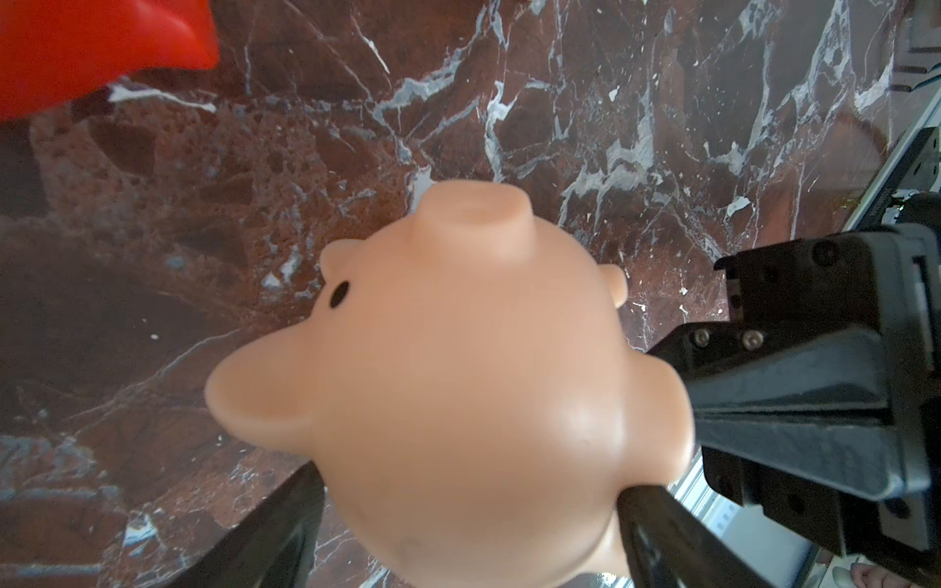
Input: Distance from the end of the fingers to the peach piggy bank seen at 458,380, please.
A: 0.045 m
B: 0.064 m
Output: A
